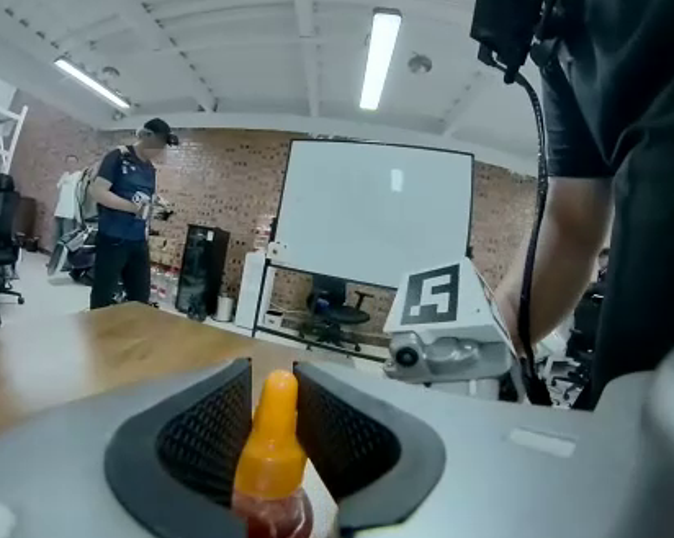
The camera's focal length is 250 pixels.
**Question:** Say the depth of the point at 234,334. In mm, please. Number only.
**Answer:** 544

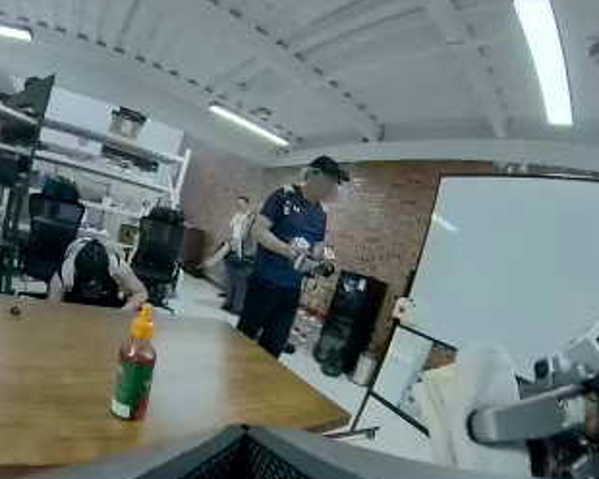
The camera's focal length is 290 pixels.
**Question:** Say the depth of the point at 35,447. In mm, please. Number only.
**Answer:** 201

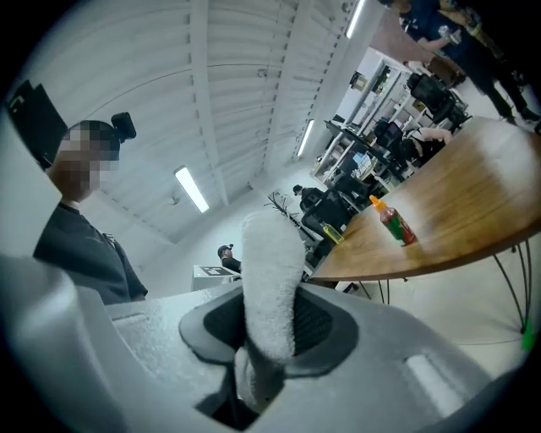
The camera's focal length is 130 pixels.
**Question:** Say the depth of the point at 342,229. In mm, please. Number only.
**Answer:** 1267

